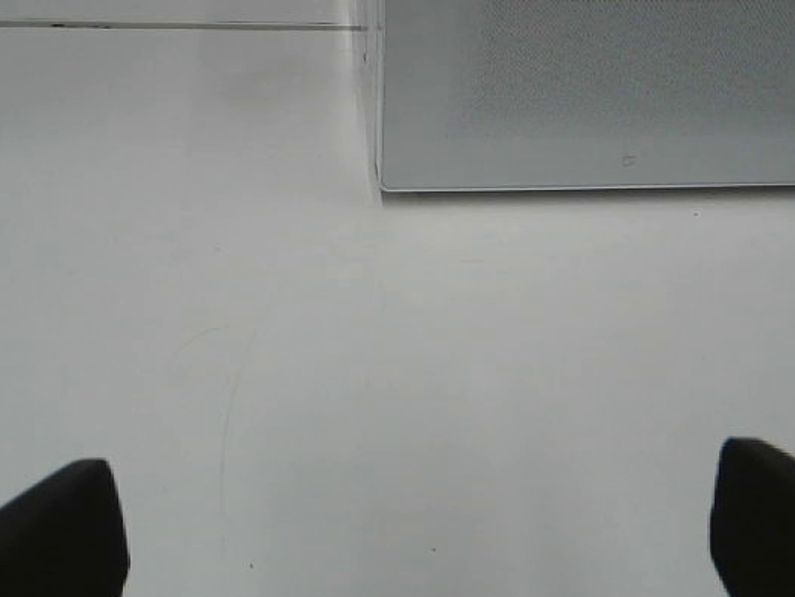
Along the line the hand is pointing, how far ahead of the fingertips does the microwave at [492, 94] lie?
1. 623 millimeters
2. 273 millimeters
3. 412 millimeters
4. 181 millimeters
3
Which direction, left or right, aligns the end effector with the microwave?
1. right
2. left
1
